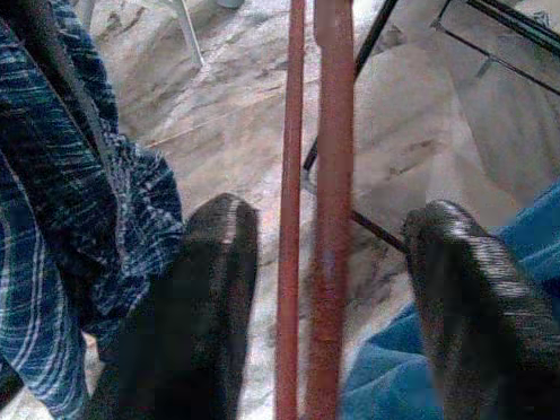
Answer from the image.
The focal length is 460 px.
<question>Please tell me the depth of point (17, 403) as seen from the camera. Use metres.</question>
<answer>0.732 metres</answer>
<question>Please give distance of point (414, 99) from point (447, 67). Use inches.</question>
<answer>5.4 inches</answer>
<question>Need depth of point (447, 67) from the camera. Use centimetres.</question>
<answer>105.2 centimetres</answer>
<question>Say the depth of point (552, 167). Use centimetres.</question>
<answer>95.6 centimetres</answer>
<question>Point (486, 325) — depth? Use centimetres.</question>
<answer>6.2 centimetres</answer>
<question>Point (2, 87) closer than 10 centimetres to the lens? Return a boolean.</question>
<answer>false</answer>
